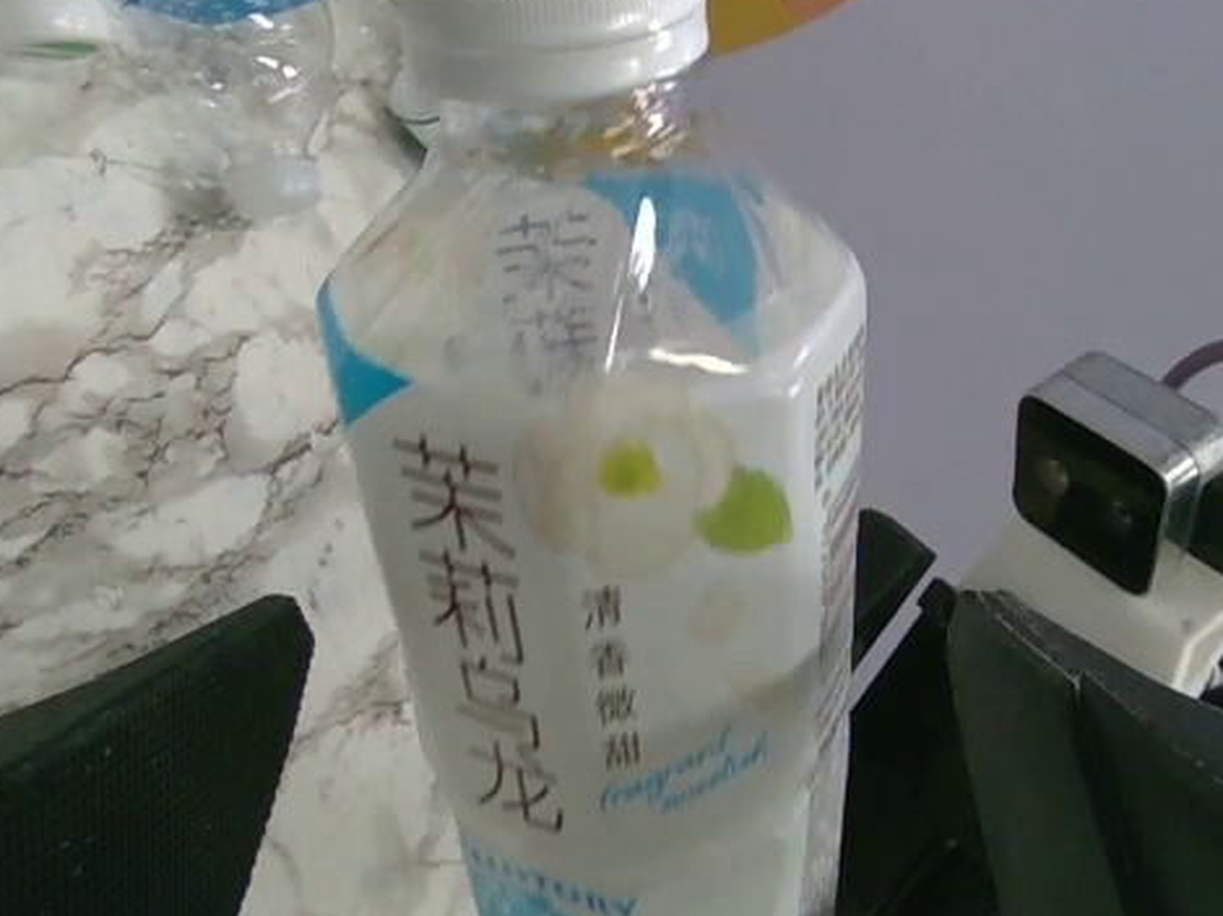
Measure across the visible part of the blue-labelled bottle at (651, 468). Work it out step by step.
Physical span ≈ 5.5 cm
Edge pixels: (355, 468), (857, 468)
Span in pixels = 857 − 355 = 502 px
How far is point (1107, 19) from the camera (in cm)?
72.4
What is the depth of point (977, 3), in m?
0.745
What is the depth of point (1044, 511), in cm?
26.4
